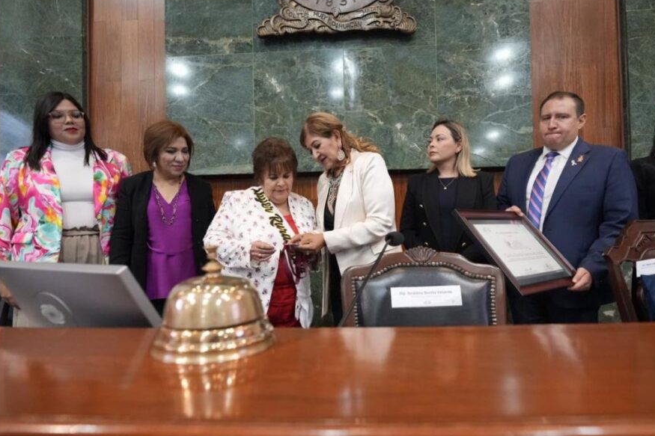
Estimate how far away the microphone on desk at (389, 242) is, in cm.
122.0
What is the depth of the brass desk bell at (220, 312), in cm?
74.8
